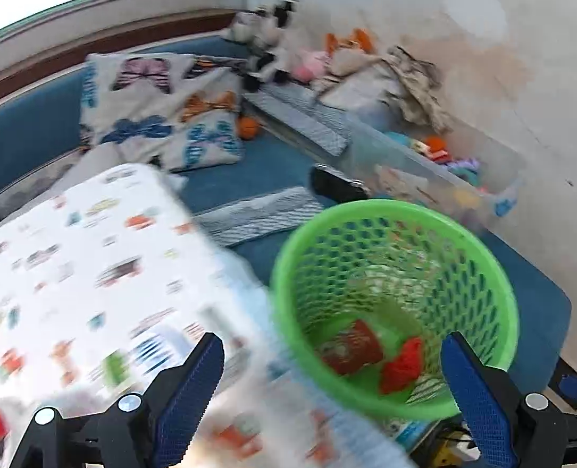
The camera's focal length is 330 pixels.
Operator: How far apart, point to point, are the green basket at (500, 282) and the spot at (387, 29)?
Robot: Roughly 89.4 centimeters.
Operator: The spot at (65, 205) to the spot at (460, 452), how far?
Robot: Roughly 72.3 centimeters.
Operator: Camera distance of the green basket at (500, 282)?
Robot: Roughly 32.3 centimeters.
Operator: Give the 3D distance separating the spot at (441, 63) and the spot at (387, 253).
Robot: Roughly 68.0 centimeters.
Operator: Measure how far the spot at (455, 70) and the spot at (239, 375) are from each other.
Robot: Roughly 91.1 centimeters.
